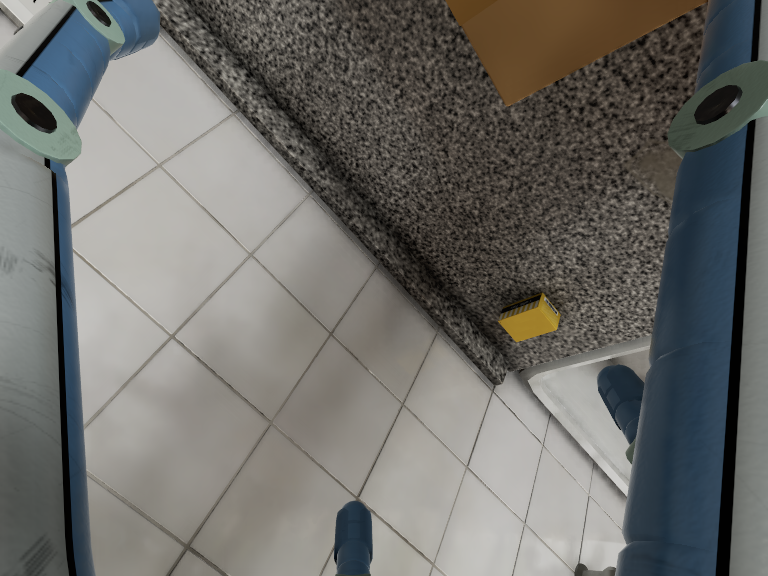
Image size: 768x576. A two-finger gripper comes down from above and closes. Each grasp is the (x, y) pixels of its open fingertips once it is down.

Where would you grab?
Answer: [[499, 311], [546, 293]]

